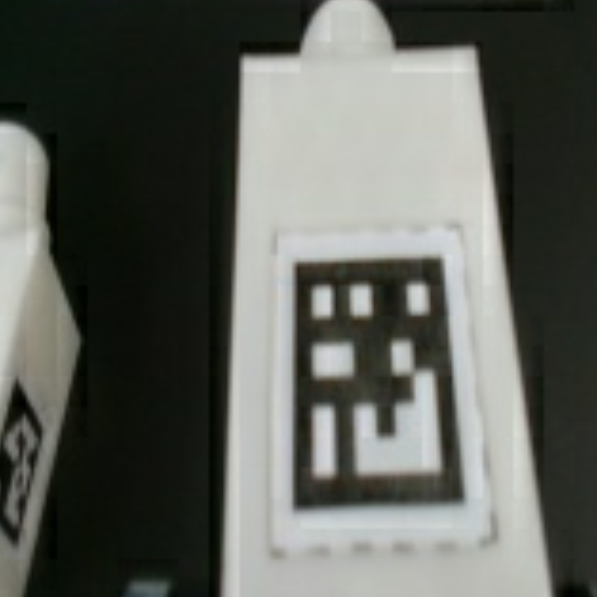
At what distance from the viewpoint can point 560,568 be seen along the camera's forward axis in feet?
0.566

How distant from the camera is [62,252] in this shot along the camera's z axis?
20.3 centimetres

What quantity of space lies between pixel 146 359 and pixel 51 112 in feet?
0.224

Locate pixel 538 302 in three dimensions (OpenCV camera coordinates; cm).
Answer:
(8.1, 0.1, 19.8)

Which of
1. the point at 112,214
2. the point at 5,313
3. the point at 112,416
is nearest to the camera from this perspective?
the point at 5,313

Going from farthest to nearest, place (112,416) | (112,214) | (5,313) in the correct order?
(112,214)
(112,416)
(5,313)

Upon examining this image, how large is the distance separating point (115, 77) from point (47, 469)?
87 millimetres

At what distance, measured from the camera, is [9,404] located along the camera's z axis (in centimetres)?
15.7

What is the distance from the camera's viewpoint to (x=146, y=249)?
20.4cm

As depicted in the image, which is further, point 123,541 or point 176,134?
point 176,134

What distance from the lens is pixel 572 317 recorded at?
0.197 metres

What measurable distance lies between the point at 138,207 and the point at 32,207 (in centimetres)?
3.5

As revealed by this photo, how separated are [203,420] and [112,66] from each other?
8.9 cm

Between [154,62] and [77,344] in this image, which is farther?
[154,62]

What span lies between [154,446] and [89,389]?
0.076 ft

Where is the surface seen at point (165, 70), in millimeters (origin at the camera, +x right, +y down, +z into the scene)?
(-49, -47, 227)

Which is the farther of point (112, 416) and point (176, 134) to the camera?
point (176, 134)

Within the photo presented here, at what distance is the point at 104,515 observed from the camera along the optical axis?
178mm

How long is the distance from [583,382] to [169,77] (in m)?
0.157

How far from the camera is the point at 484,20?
0.236 m

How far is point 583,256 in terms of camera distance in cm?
20.4

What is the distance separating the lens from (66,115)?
220 millimetres

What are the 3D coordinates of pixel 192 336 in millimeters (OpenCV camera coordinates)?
(-34, 7, 194)
